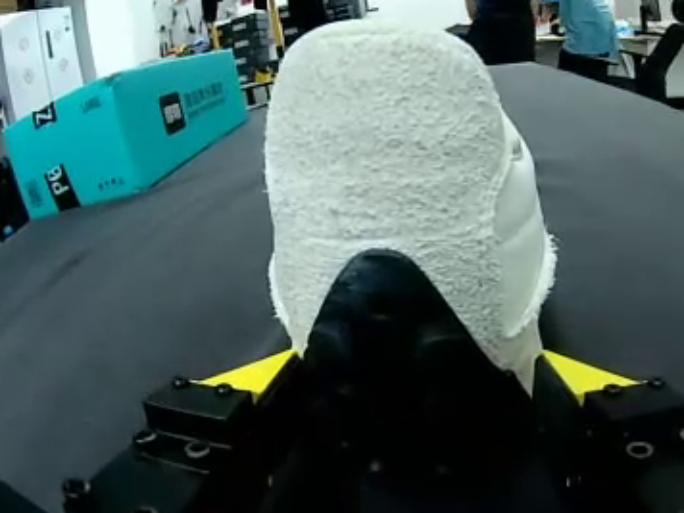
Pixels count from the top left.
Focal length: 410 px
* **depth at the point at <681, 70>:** 239.6 centimetres
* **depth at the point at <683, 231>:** 16.6 centimetres
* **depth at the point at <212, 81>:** 65.5 centimetres
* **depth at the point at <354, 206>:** 8.8 centimetres
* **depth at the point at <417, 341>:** 8.6 centimetres
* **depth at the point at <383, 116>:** 8.2 centimetres
